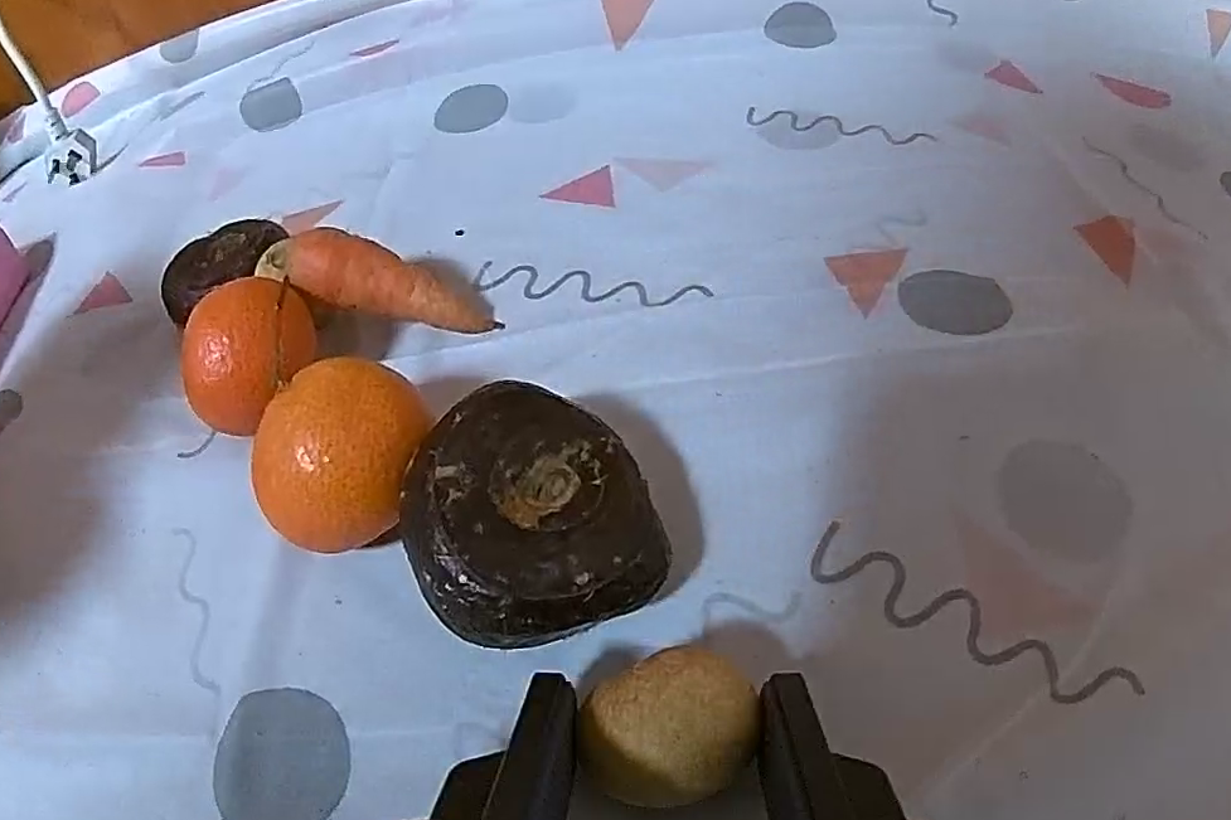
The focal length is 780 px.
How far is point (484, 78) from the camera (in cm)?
28.7
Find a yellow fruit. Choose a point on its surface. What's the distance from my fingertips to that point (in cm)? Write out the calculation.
Where the fingertips would meet: pixel (672, 702), depth ≈ 12.9 cm
Yellow fruit: pixel (670, 741), depth ≈ 10.9 cm
Forward = object depth - fingertip depth = 10.9 - 12.9 = -2.0 cm
Right of the fingertips ≈ 0.0 cm
Down from the fingertips ≈ 0.0 cm
Distance = sqrt(forward^2 + right^2 + down^2) = sqrt((-2.0)^2 + 0.0^2 + 0.0^2) = 2.0 cm
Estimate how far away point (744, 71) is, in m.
0.275
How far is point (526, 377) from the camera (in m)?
0.185
